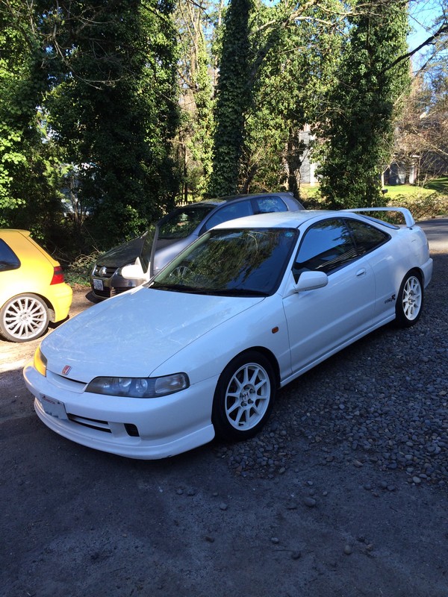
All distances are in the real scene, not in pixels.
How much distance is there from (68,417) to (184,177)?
13.9 m

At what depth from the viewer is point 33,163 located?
43.2 feet

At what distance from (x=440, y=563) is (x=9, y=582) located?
2.18m

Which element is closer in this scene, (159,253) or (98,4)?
(159,253)

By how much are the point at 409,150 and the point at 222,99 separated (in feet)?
57.3

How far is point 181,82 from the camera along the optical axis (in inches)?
763

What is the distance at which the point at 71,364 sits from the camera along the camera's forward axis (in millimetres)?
3385

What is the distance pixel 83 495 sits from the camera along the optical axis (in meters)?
3.07

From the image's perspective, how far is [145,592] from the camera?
2.29 m

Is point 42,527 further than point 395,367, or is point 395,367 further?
point 395,367

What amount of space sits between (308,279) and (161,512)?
6.67 feet

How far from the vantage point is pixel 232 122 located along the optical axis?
14547 millimetres

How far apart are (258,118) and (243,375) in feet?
55.4

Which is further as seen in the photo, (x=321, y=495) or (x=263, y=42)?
(x=263, y=42)

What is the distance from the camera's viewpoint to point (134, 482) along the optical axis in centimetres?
317

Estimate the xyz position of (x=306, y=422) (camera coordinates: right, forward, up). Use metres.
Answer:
(0.66, 3.75, -0.98)

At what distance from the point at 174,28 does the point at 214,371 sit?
13.2m

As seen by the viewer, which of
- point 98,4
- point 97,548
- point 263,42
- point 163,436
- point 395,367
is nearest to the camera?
point 97,548

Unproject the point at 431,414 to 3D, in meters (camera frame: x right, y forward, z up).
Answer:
(1.62, 3.68, -0.91)

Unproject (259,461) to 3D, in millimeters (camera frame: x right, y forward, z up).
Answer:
(247, 3283, -1136)

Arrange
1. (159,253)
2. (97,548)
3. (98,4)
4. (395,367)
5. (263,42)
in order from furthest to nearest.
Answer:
(263,42), (98,4), (159,253), (395,367), (97,548)

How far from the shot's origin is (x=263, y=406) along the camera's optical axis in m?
3.63

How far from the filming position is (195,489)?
10.0 ft
